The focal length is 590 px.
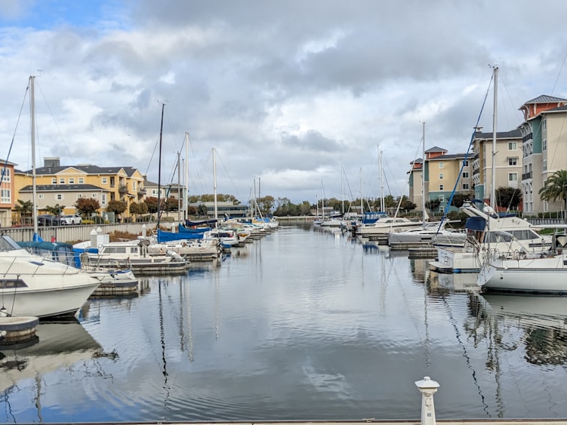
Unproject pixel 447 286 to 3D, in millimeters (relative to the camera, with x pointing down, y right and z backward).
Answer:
(4392, 9726, -34739)

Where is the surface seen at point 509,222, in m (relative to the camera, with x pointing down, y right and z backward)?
(0.65, 14.94, -38.68)

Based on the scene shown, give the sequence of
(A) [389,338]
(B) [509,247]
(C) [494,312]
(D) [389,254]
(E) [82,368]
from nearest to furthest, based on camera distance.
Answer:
(E) [82,368]
(A) [389,338]
(C) [494,312]
(B) [509,247]
(D) [389,254]

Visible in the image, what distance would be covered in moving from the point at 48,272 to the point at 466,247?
28.1 m

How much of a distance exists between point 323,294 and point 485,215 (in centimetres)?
1174

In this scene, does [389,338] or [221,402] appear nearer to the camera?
[221,402]

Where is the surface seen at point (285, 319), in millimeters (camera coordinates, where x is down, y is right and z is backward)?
(4654, 101, -25485)

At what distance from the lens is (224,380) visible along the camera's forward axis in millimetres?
16472

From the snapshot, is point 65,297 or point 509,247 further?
point 509,247

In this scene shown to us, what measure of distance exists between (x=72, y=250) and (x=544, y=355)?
3231cm

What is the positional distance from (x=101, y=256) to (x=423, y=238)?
121 feet

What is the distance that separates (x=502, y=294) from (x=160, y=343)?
1802 cm

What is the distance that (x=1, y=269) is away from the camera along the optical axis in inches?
907

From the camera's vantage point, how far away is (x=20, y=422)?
13481mm

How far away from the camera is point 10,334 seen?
67.7 ft

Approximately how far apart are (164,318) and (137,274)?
17231mm

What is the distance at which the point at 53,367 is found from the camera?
18157 millimetres

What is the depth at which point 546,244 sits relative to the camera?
1475 inches

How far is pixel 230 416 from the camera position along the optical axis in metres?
13.5

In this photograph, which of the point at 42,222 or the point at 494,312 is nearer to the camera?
the point at 494,312

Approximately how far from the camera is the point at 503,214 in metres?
45.2

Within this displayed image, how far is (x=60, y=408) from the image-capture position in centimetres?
1441

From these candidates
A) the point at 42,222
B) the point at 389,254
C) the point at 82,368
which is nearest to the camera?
the point at 82,368
